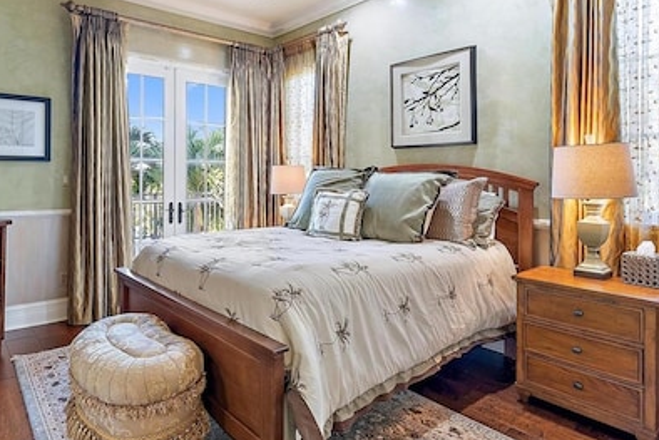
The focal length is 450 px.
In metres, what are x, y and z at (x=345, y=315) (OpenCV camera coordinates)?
(0.05, 0.39, 1.90)

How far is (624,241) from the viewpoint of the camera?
275 centimetres

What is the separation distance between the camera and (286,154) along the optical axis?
4.90m

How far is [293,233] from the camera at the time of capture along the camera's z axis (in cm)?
318

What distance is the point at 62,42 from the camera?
3464 millimetres

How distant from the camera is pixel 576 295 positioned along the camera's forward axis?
2413mm

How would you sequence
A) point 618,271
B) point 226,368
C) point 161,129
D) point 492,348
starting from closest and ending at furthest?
point 226,368 < point 618,271 < point 492,348 < point 161,129

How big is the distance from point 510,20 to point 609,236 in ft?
5.06

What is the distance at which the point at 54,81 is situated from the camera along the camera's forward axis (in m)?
3.45

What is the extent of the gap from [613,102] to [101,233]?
3725mm

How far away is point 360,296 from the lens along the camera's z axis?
199 centimetres

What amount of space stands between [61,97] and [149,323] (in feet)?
8.31

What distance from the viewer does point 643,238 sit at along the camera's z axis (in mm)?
2700

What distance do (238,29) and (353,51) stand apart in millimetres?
1443

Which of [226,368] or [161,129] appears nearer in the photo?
[226,368]

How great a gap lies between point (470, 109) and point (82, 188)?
315 cm

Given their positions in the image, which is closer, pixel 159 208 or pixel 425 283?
pixel 425 283

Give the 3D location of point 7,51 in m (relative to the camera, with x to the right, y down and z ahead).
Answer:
(-2.57, -1.35, 3.18)

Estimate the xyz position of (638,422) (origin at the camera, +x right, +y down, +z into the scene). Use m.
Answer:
(1.36, 0.90, 2.26)

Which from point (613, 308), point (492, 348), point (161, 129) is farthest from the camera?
point (161, 129)

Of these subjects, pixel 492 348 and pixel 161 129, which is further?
pixel 161 129

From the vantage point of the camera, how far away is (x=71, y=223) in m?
3.58

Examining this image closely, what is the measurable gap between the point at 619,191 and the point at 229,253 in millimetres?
1955
